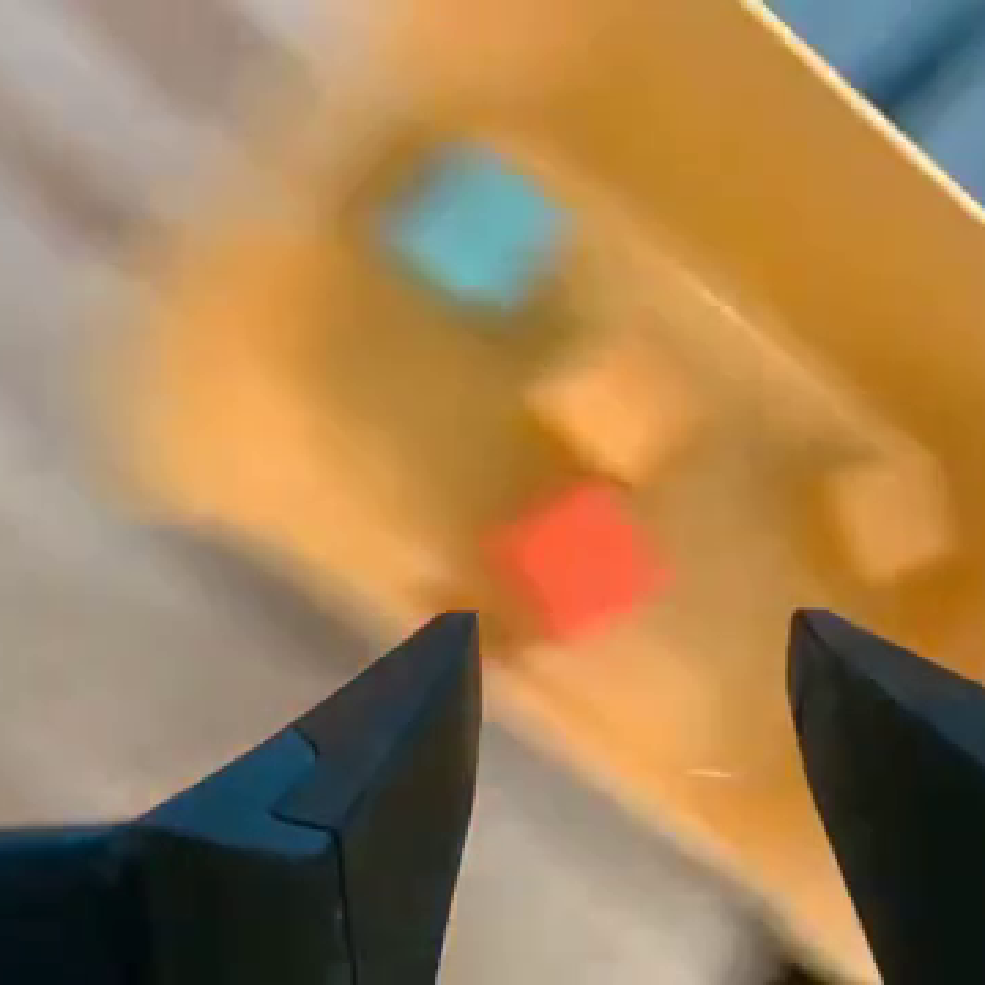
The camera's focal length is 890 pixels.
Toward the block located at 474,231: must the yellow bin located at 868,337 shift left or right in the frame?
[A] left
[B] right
A
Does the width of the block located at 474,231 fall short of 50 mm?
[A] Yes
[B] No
A
